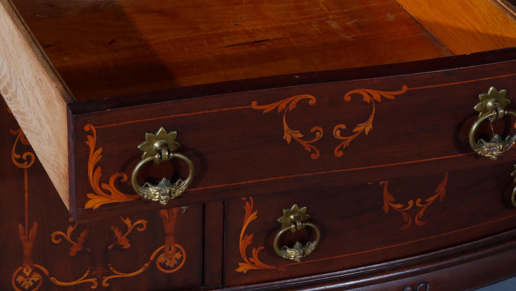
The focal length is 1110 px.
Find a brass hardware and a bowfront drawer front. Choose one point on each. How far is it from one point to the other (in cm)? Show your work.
Brass hardware: pixel (158, 155), depth ≈ 103.6 cm
Bowfront drawer front: pixel (321, 129), depth ≈ 108.8 cm
Difference across the image ≈ 15.5 cm
Depth difference = 108.8 − 103.6 = 5.2 cm
Total distance = √(difference across the image² + depth difference²) = √(15.5² + 5.2²) = 16.3 cm
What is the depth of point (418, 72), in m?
1.084
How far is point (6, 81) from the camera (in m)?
1.169
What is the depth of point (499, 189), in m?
1.517
